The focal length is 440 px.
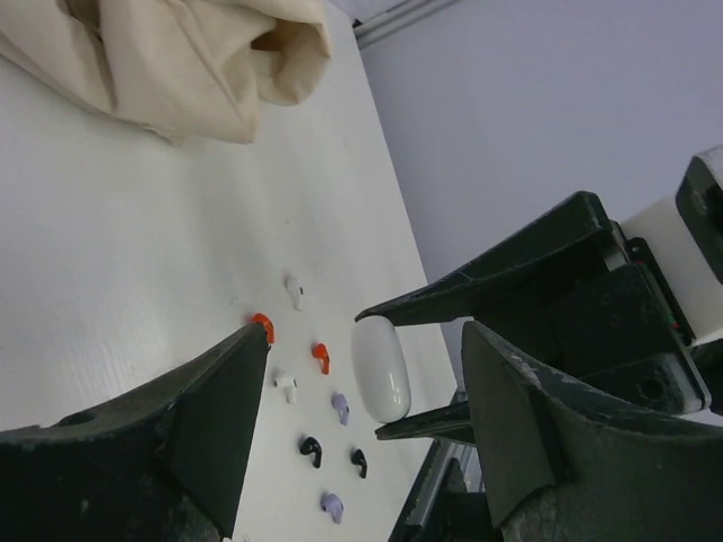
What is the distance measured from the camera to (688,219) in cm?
17.6

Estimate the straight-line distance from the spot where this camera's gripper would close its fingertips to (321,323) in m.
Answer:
0.314

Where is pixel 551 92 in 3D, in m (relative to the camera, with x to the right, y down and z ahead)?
(0.309, -0.300, 0.737)

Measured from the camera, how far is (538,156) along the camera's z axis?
30.15 inches

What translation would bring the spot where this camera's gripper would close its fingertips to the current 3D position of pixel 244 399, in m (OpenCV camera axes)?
(-0.031, 0.016, -0.031)

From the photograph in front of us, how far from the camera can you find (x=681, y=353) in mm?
165

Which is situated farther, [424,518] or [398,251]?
[398,251]

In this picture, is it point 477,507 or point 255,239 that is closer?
point 255,239

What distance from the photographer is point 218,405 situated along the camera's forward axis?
0.319ft

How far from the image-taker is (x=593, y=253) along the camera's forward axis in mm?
199

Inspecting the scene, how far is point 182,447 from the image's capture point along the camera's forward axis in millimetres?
78

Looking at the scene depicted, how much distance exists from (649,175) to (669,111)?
10.0 cm

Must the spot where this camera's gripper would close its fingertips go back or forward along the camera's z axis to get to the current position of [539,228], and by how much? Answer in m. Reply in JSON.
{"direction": "forward", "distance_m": 0.050}

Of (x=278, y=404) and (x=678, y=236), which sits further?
(x=278, y=404)

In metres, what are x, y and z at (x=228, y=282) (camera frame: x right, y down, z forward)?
(-0.111, 0.010, 0.349)

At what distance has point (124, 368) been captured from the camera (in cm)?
25.5

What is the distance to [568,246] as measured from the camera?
0.622 ft

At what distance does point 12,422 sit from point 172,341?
97mm

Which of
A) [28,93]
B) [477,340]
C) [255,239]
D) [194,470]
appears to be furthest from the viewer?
[255,239]

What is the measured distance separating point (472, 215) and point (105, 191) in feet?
2.186

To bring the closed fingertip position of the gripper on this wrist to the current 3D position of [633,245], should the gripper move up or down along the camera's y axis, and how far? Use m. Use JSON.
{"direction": "up", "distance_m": 0.030}

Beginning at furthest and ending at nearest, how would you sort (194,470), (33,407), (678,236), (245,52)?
(245,52) > (33,407) > (678,236) > (194,470)

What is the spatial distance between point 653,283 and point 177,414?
18.3 cm

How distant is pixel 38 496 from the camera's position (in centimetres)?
4.9

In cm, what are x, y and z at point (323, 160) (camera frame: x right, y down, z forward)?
(-5.6, -13.7, 55.2)

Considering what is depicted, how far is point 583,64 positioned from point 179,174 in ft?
2.227

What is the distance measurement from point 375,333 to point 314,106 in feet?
1.464
